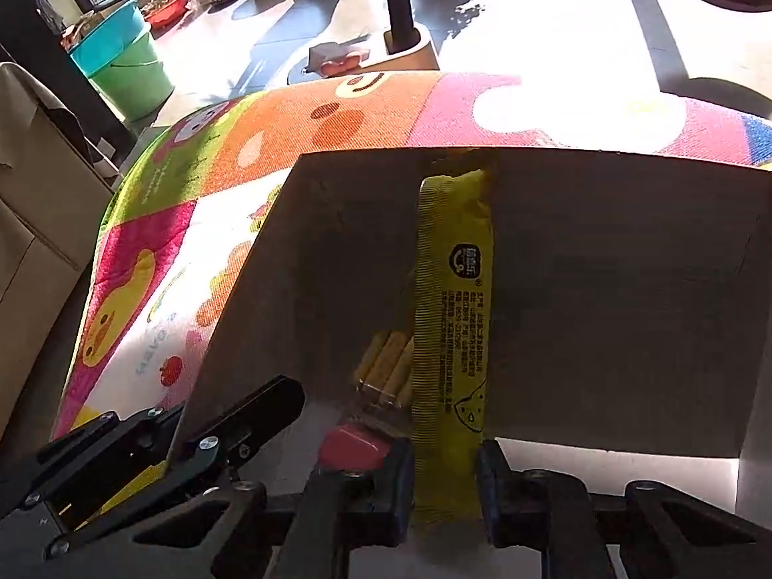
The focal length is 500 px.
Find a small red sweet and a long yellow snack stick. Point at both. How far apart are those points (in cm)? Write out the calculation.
Small red sweet: pixel (351, 446), depth: about 18.9 cm
Long yellow snack stick: pixel (455, 309), depth: about 16.5 cm
Offset across the image: about 6.6 cm
Depth offset = 18.9 - 16.5 = 2.4 cm
Total distance = sqrt(offset across the image^2 + depth offset^2) = sqrt(6.6^2 + 2.4^2) = 7.0 cm
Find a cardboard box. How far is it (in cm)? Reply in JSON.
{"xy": [769, 349], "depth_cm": 15.2}
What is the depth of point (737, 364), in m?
0.180
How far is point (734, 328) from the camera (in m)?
0.186
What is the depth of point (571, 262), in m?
0.211
